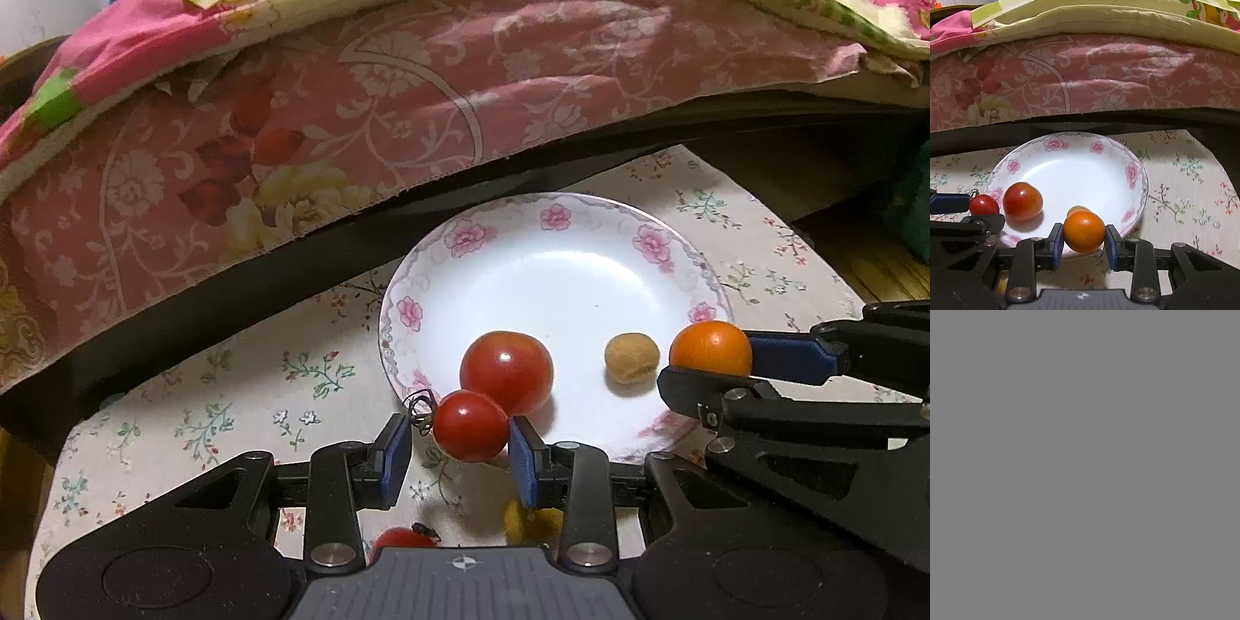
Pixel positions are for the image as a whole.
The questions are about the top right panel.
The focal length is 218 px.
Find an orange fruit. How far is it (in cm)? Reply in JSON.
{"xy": [1084, 231], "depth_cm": 13.2}
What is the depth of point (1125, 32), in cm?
23.6
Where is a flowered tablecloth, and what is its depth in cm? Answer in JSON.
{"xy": [1190, 187], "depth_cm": 25.4}
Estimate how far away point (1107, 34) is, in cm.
24.3
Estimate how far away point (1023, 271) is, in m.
0.071
